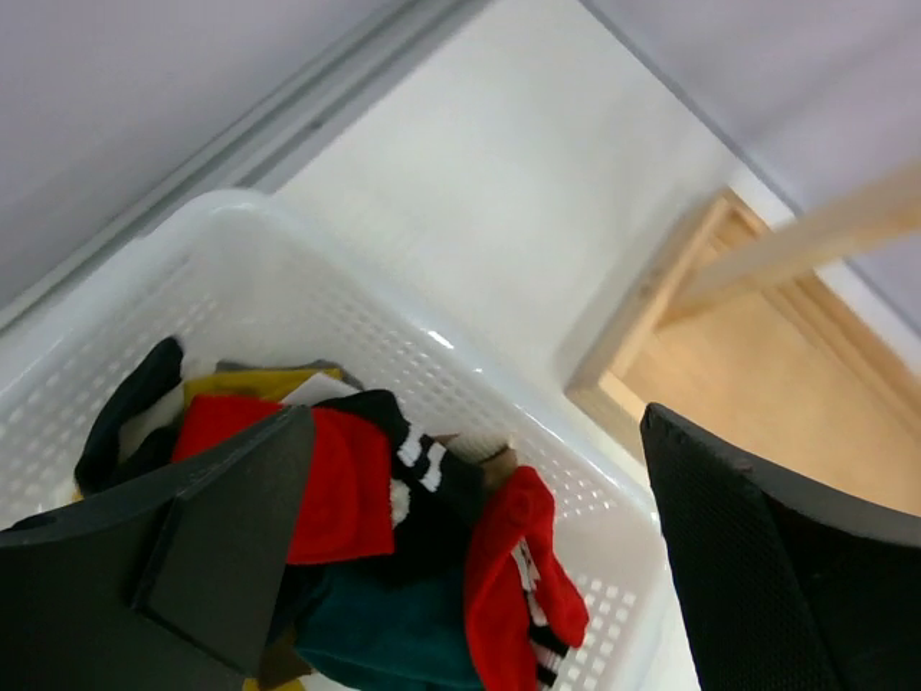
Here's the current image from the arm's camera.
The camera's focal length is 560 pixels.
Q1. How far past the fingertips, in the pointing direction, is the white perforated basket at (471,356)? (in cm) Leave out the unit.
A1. 12

